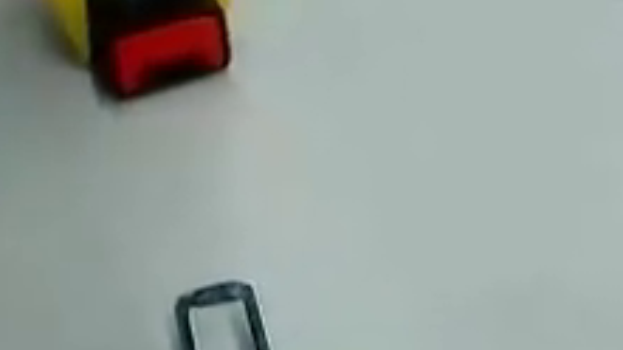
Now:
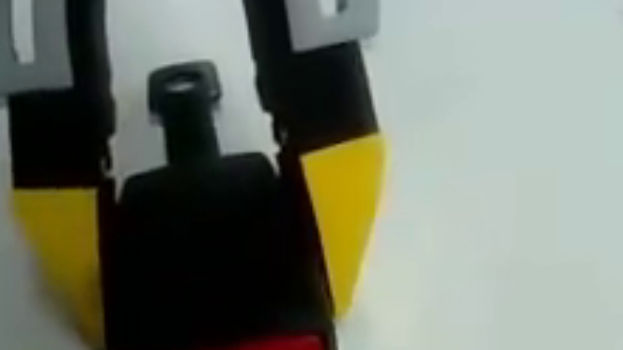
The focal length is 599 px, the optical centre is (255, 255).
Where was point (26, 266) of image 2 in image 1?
[32, 52]
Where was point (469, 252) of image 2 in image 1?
[321, 11]
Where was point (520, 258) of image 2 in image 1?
[355, 11]
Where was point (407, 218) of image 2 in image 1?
[280, 0]
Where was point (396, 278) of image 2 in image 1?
[271, 24]
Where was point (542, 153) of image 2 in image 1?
out of view
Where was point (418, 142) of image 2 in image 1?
out of view
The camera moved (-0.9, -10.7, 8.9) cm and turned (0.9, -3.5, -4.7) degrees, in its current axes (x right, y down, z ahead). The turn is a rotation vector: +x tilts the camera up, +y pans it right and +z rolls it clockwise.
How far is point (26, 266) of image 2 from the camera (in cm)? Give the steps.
Match in image 1: (32, 52)
Lens distortion: too large to triangulate
Depth by eye ~ 18.6 cm
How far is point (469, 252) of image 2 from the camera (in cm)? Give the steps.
Match in image 1: (321, 11)
Lens distortion: too large to triangulate
Depth by eye ~ 17.6 cm
